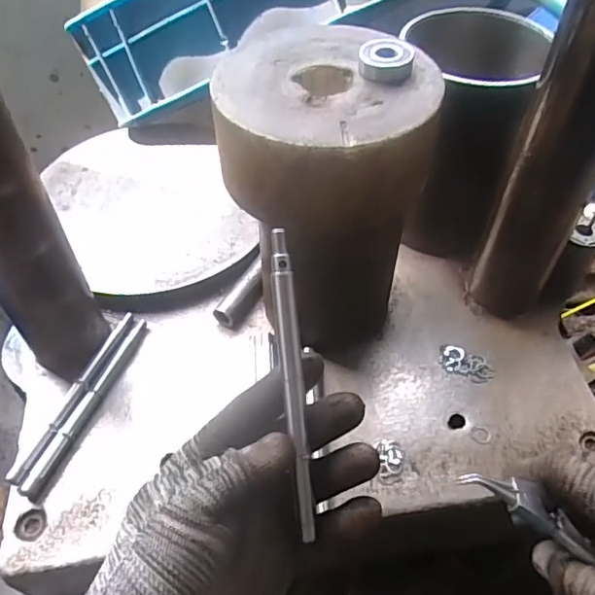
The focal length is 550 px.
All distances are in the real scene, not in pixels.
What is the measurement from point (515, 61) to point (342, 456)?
1.298 feet

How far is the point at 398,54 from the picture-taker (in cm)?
35.0

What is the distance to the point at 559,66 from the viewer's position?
0.35 m

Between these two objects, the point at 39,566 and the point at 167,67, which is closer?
the point at 39,566

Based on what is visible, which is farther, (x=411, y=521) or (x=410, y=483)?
(x=411, y=521)

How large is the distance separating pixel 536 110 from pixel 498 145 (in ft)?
0.27

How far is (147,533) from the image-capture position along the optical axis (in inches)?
9.73

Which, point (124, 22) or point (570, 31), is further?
point (124, 22)

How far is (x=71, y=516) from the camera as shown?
1.292 ft

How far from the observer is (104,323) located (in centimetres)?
48.4

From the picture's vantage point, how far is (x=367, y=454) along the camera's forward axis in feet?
0.92

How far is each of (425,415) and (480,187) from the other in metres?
0.21

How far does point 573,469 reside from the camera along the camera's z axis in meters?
0.31

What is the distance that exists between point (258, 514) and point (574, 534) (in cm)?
17.6

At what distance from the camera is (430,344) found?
0.48 metres

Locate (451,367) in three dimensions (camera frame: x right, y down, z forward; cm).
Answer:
(13.1, 5.9, 46.8)

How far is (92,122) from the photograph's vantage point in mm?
968

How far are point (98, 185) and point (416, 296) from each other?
35.3 cm

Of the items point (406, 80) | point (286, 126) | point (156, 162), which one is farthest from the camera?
point (156, 162)

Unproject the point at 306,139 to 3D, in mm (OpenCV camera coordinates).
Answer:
(5, -88, 309)

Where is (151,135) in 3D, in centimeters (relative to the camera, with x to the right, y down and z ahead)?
(-17.3, -19.1, 65.2)

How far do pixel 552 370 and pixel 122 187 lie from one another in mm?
456

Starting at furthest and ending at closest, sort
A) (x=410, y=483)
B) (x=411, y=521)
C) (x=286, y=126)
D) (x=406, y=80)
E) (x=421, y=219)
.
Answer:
(x=411, y=521)
(x=421, y=219)
(x=410, y=483)
(x=406, y=80)
(x=286, y=126)
